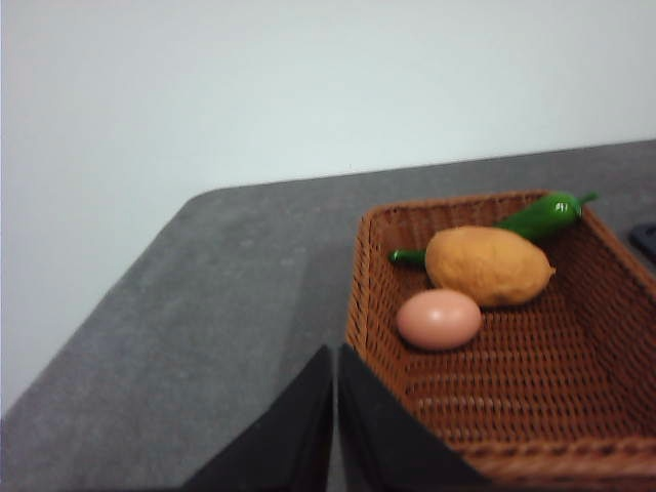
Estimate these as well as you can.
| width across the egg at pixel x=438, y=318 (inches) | 1.6 |
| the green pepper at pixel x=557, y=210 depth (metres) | 0.379 |
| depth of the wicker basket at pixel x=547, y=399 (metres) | 0.287 |
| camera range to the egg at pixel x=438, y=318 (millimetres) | 317 |
